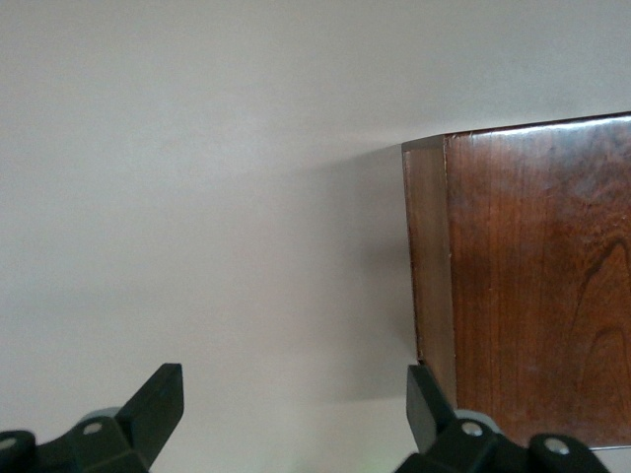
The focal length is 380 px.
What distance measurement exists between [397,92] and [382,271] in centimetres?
26.3

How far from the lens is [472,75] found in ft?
1.73

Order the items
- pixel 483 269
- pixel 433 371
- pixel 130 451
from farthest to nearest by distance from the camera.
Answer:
pixel 433 371
pixel 483 269
pixel 130 451

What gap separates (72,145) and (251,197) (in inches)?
11.04

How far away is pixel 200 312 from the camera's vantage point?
2.019ft

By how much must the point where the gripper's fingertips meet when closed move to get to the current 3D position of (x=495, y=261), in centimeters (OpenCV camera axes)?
(18.0, -4.2, 20.2)

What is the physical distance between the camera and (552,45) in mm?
517

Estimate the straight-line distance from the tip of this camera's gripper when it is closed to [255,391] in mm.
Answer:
522

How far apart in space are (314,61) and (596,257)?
1.371ft

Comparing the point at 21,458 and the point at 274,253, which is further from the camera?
the point at 274,253

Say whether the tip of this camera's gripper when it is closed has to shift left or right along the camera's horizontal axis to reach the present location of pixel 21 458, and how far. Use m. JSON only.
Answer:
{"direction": "left", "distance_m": 0.063}

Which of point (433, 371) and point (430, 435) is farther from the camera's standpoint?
point (433, 371)

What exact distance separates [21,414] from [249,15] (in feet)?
2.50

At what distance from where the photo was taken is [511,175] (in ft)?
1.15

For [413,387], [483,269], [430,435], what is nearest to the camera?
[430,435]

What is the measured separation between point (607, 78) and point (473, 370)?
0.45 metres

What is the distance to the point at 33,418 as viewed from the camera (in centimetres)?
66.7

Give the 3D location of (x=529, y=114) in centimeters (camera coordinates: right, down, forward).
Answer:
(29.9, -17.8, 53.6)

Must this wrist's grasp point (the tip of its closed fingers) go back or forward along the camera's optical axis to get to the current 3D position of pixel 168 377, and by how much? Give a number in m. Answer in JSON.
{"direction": "back", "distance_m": 0.027}

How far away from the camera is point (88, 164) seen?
1.880ft

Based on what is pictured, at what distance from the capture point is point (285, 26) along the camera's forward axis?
525 millimetres

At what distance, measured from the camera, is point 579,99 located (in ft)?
1.74

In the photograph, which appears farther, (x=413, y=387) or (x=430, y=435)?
(x=413, y=387)

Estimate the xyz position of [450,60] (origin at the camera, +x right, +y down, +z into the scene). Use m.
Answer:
(0.182, -0.250, 0.525)

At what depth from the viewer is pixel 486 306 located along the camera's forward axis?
14.77 inches

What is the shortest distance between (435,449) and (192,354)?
0.60 meters

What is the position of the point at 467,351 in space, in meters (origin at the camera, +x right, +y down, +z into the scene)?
(0.151, 0.112, 0.385)
